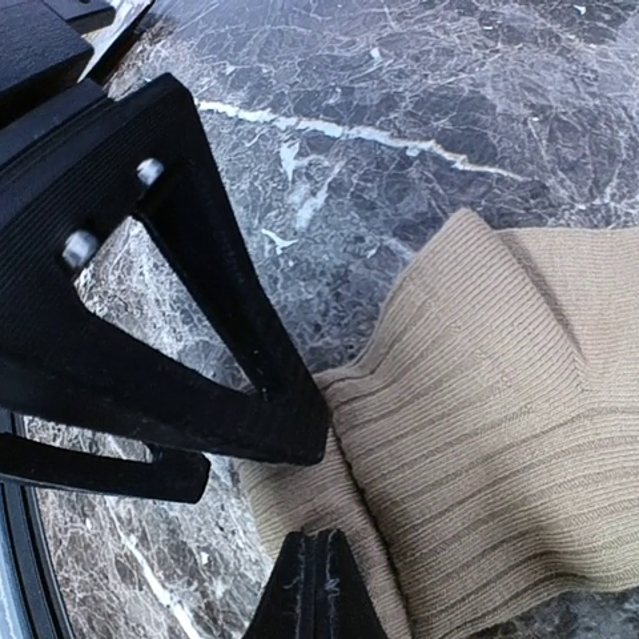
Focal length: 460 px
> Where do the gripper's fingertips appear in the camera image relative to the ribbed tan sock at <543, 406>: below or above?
below
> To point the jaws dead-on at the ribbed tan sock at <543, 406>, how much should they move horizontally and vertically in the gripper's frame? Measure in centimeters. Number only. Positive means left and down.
-4.8, -3.4
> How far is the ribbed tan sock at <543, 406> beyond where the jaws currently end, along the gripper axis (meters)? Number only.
0.008
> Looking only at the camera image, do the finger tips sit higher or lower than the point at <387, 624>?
higher
